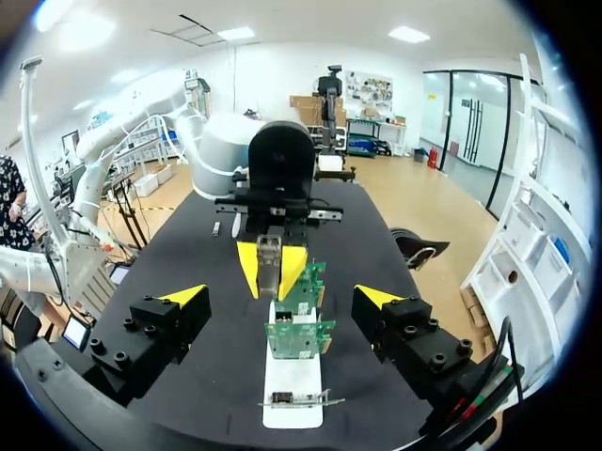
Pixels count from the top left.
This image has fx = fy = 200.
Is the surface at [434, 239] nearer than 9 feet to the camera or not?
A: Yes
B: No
A: Yes

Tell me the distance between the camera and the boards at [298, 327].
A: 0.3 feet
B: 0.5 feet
B: 0.5 feet

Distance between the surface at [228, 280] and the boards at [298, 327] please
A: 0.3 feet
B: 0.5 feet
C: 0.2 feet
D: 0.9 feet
D: 0.9 feet

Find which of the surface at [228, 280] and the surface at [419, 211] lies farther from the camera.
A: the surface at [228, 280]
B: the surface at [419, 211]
B: the surface at [419, 211]

